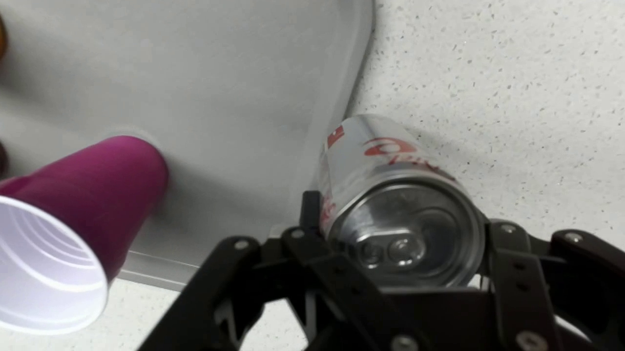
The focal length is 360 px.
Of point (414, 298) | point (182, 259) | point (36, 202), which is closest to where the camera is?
point (414, 298)

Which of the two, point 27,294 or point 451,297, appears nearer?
point 451,297

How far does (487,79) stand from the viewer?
0.807 feet

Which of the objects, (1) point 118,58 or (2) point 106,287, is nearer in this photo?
(2) point 106,287

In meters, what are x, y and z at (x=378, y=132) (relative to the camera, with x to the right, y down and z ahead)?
(0.030, -0.019, 0.173)

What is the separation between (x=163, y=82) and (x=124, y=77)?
2.8 centimetres

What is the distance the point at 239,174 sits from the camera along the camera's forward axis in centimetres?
28.5

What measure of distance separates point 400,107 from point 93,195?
0.662ft

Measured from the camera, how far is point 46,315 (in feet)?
0.682

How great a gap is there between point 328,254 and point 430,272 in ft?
0.185

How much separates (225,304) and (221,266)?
1.2cm

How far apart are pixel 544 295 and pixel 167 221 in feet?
0.950

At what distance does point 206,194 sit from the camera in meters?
0.294

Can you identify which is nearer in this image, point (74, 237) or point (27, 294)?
point (74, 237)

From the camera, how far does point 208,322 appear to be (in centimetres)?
8.4

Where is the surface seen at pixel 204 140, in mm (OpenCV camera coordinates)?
(-85, -24, 273)

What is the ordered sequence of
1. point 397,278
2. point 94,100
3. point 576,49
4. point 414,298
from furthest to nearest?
point 94,100, point 576,49, point 397,278, point 414,298

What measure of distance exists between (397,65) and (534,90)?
0.098 m

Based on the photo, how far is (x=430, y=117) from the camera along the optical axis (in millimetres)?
260

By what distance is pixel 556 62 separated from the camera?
9.41 inches

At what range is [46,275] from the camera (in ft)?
0.734

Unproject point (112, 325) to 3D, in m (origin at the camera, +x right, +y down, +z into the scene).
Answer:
(-0.213, 0.162, 0.373)

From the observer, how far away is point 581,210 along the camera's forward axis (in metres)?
0.289
